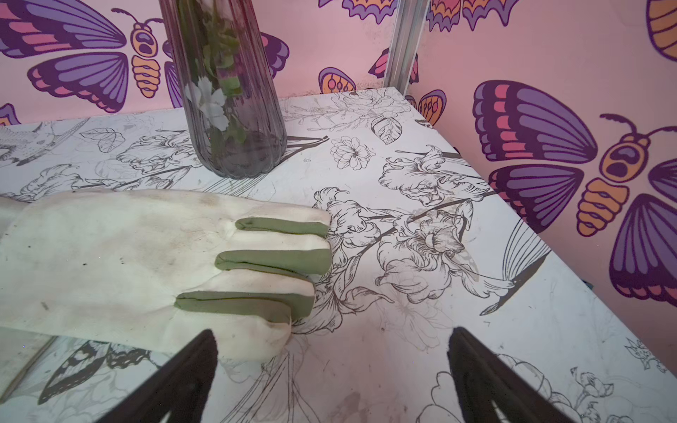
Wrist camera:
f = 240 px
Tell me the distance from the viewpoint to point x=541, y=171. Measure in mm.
267 millimeters

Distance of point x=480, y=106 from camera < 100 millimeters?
No

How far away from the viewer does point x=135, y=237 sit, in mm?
199 millimeters

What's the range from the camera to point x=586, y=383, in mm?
162 millimeters

